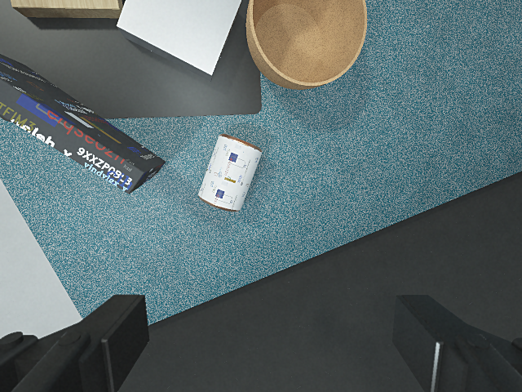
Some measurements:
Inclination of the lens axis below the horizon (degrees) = 73°
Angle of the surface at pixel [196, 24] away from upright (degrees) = 90°
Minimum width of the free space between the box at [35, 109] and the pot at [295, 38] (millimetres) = 201 mm
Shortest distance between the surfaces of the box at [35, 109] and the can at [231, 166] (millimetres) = 66 mm
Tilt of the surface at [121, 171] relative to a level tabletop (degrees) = 0°
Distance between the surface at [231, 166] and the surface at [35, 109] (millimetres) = 225 mm
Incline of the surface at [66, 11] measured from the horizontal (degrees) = 89°
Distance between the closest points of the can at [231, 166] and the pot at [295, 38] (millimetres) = 98 mm
